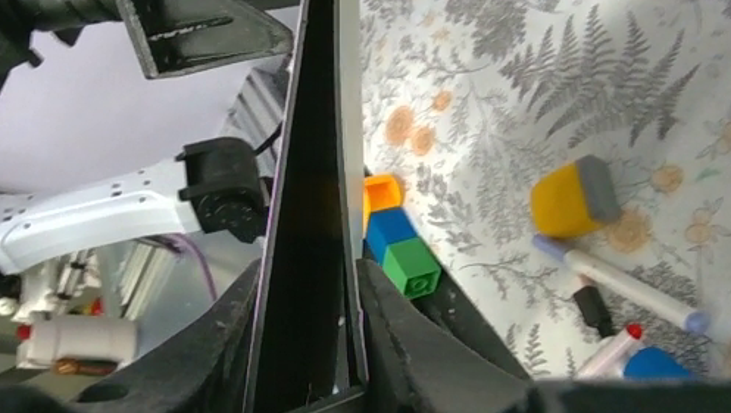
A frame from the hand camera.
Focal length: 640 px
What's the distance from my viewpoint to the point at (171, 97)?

0.872 m

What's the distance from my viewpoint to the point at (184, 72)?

0.352 m

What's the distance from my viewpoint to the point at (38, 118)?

0.803 m

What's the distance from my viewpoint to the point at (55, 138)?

0.829 m

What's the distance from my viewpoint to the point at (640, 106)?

0.421 m

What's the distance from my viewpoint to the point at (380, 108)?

0.639 m

